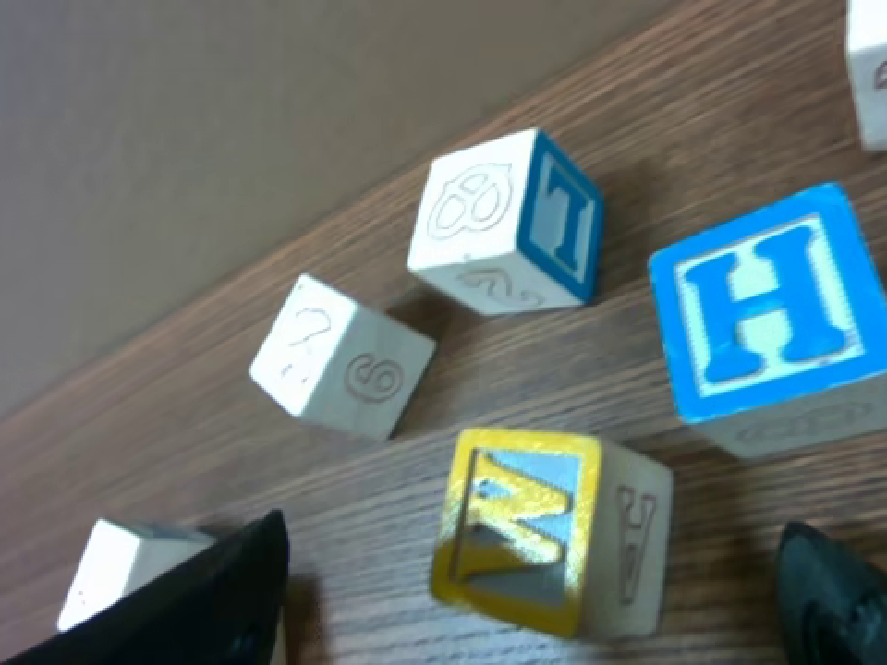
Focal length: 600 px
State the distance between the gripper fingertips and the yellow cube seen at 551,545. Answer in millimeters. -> 4
